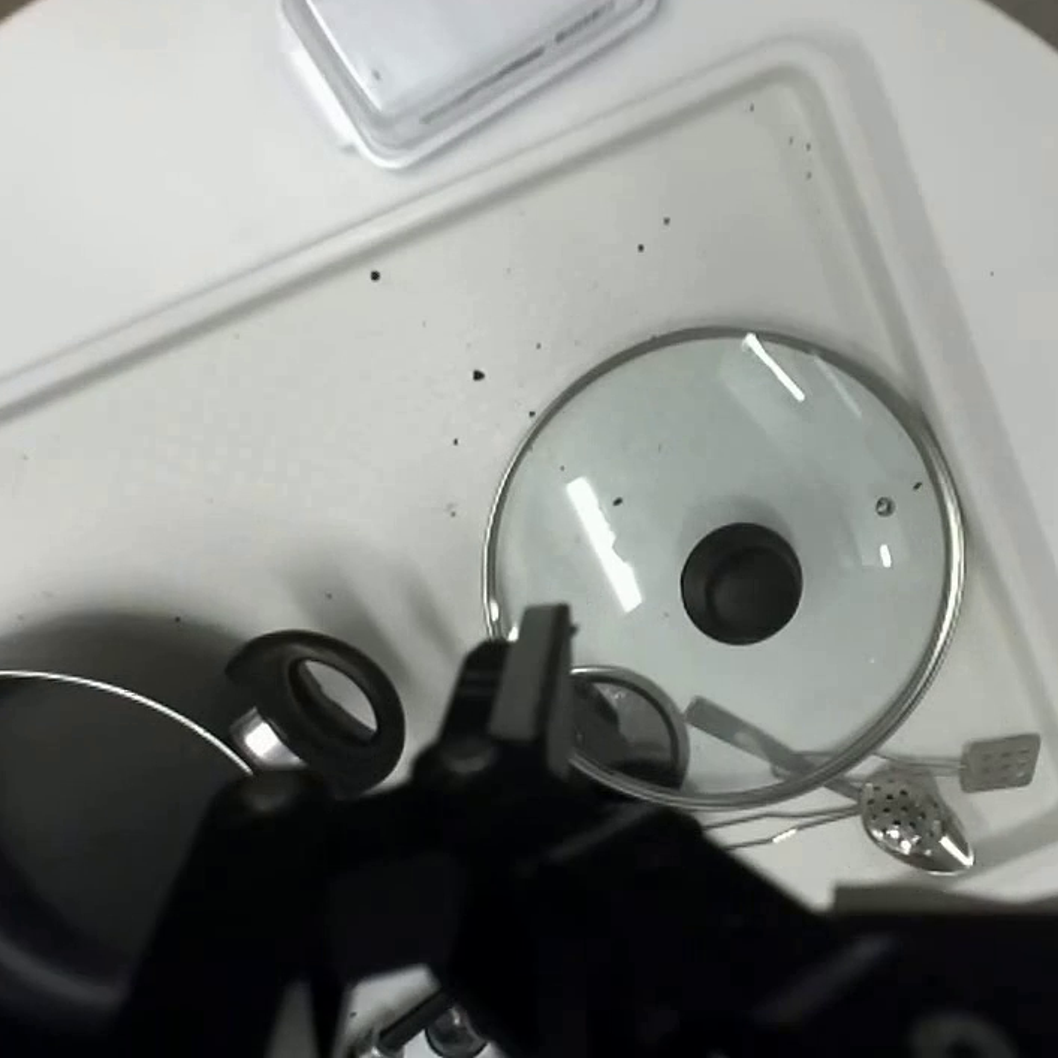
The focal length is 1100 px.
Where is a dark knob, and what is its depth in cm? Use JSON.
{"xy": [741, 581], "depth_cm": 52.0}
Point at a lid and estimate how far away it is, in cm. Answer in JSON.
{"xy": [728, 506], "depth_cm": 56.9}
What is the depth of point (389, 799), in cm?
11.6
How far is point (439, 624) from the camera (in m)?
0.569
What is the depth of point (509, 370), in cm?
54.8
